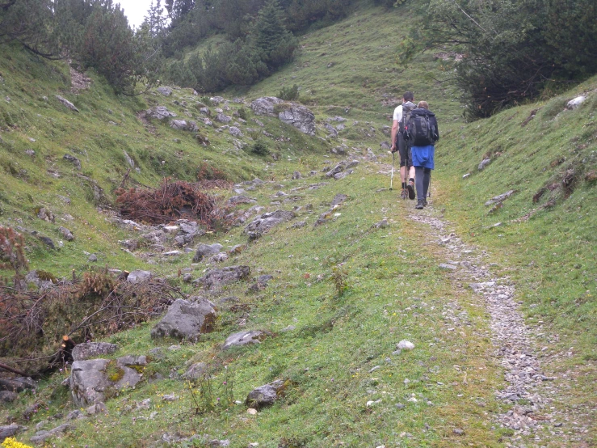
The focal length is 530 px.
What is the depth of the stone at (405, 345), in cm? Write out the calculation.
Edge pixels: (396, 345), (414, 345)
Actual size ≈ 23.3 cm
Size in the image = 414 − 396 = 18 px
Distance from the camera = focal length × actual size / size in the image = 530 × 23.3 / 18 = 686.1 cm
